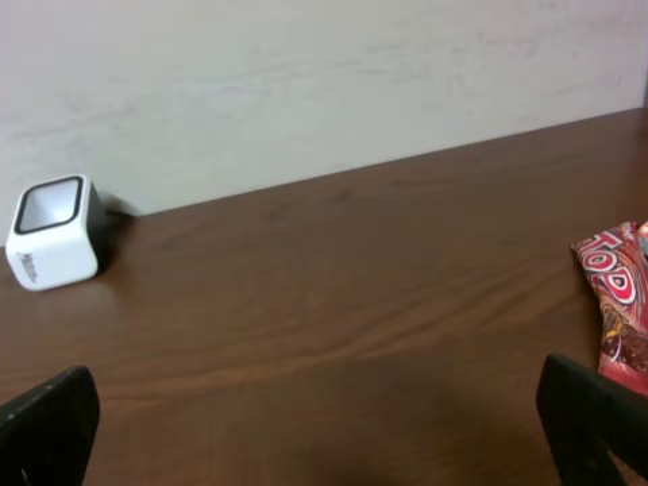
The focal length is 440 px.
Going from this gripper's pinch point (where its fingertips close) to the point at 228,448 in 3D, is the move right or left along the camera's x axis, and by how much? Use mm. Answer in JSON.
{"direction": "left", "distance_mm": 57}

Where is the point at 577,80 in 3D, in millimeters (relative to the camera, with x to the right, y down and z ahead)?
(347, -223, 606)

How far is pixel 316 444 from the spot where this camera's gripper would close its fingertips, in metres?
0.196

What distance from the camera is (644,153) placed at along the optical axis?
1.696 feet

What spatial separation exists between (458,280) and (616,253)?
116 millimetres

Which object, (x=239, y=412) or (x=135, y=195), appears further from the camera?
(x=135, y=195)

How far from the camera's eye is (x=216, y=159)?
584 mm

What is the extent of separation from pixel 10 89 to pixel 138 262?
259 mm

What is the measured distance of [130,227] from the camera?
581 millimetres

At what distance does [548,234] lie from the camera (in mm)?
414

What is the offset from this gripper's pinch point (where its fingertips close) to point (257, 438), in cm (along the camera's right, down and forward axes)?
(-3.9, 9.1, 18.4)

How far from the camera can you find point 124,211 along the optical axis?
23.60 inches

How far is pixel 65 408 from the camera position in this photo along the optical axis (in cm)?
8.1

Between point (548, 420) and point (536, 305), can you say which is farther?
point (536, 305)

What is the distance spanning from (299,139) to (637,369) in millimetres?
448

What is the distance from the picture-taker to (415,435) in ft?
0.867

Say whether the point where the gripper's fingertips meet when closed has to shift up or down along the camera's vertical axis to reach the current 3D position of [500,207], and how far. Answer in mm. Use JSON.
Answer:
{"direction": "up", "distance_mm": 72}

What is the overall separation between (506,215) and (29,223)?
0.514 meters

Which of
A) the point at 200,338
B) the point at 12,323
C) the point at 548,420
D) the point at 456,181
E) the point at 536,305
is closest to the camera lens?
the point at 548,420

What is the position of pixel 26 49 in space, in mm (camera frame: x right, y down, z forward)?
(-342, -222, 485)

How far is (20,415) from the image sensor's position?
7.2 cm

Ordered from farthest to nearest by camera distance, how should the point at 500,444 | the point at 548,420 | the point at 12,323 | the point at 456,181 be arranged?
1. the point at 456,181
2. the point at 12,323
3. the point at 500,444
4. the point at 548,420

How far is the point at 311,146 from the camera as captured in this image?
0.595 meters

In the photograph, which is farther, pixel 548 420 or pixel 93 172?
pixel 93 172

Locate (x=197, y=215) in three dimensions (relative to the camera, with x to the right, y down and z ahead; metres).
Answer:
(-0.168, -0.037, 0.579)

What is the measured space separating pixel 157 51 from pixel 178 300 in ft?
0.985

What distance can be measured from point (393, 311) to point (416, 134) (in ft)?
1.089
